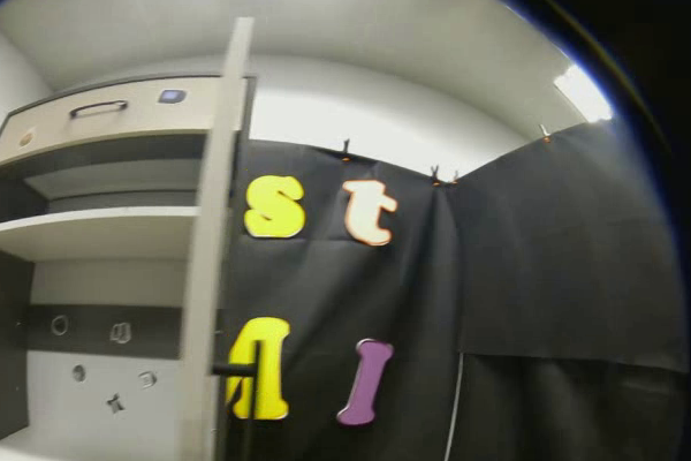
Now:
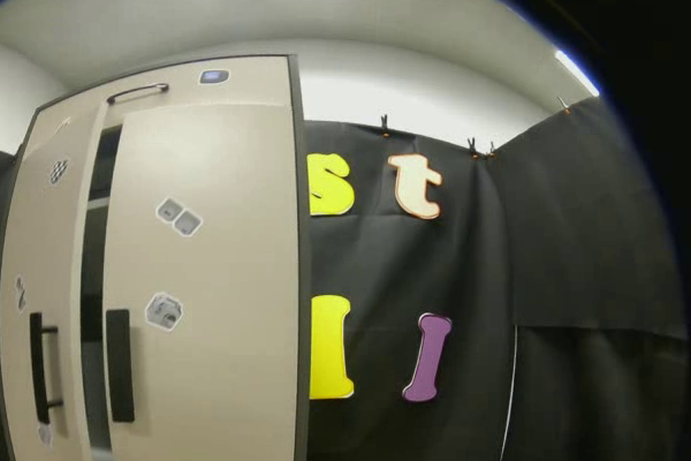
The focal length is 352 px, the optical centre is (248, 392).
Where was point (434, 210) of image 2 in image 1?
[385, 237]
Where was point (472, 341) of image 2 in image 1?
[414, 368]
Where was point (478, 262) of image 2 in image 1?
[426, 288]
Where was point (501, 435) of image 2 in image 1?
[441, 458]
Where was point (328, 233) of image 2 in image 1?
[274, 255]
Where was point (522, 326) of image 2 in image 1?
[468, 354]
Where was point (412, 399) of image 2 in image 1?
[348, 422]
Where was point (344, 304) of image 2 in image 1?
[284, 327]
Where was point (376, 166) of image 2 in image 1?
[330, 190]
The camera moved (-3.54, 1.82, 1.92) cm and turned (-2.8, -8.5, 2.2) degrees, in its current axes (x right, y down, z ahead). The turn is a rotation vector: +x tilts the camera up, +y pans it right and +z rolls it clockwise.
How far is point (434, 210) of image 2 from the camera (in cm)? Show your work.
In image 1: (385, 237)
Lens distortion: too large to triangulate
Estimated depth ≈ 81.8 cm
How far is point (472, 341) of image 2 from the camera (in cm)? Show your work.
In image 1: (414, 368)
Lens distortion: too large to triangulate
Estimated depth ≈ 89.2 cm
